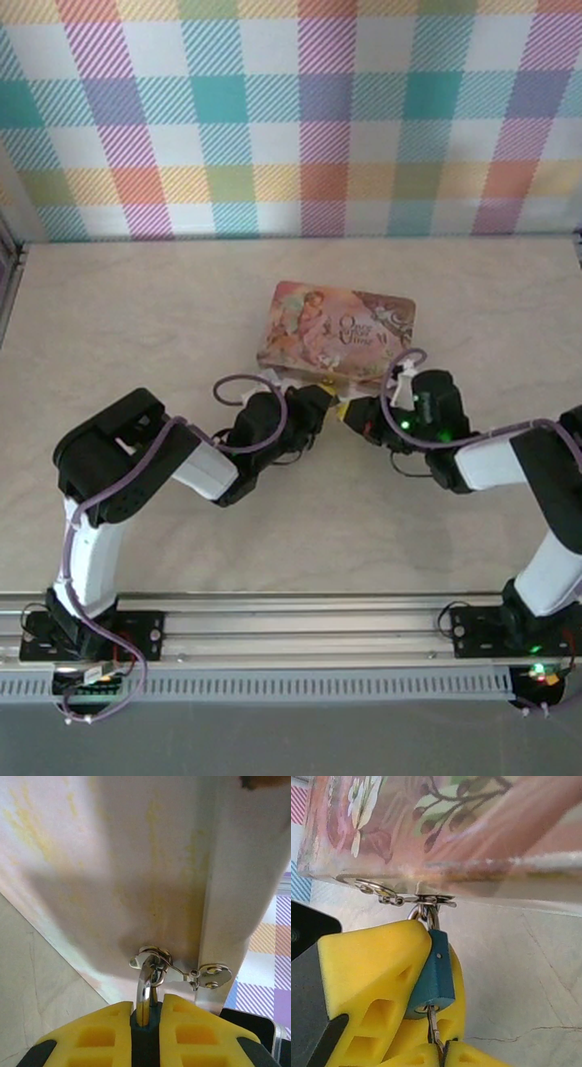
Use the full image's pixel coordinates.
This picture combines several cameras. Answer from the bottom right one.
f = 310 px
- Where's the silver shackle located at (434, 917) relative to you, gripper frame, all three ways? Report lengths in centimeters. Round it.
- Should be 0 cm left, 3 cm up and 3 cm forward.
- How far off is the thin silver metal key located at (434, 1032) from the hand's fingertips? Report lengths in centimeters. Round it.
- roughly 1 cm
